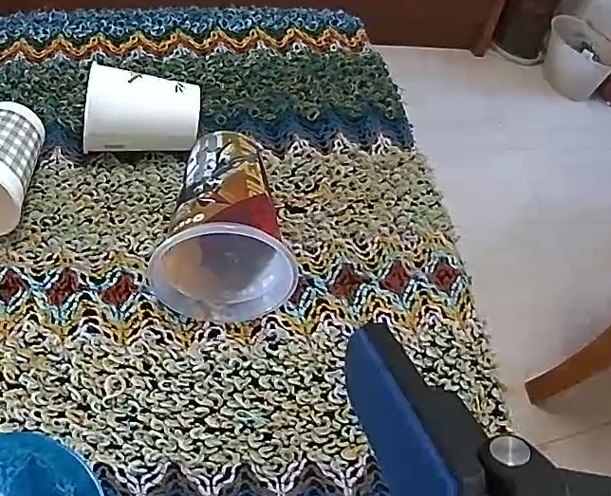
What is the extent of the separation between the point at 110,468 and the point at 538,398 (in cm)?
106.0

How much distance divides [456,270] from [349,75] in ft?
0.742

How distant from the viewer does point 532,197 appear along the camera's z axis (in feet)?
4.853

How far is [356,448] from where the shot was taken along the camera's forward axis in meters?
0.357

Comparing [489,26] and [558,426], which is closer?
[558,426]

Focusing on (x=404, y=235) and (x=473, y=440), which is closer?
(x=473, y=440)

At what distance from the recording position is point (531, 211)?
145.3 centimetres

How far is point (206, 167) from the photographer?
378mm

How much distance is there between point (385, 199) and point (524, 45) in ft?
5.184

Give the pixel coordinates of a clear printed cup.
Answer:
(224, 233)

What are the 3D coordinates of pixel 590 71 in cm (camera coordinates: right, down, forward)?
(93.6, -51.3, 165.4)

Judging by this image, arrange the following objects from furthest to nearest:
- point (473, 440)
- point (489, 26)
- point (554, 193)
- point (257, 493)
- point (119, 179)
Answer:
1. point (489, 26)
2. point (554, 193)
3. point (119, 179)
4. point (257, 493)
5. point (473, 440)

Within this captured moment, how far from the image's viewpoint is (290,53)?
0.559 meters

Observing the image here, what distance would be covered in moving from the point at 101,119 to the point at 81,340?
0.538 feet

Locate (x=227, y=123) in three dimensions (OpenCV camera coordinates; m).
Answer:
(-0.066, -0.106, 0.490)

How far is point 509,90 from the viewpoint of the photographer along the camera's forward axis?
1720mm

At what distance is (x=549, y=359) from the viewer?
1.222 meters

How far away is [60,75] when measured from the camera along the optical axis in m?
0.486
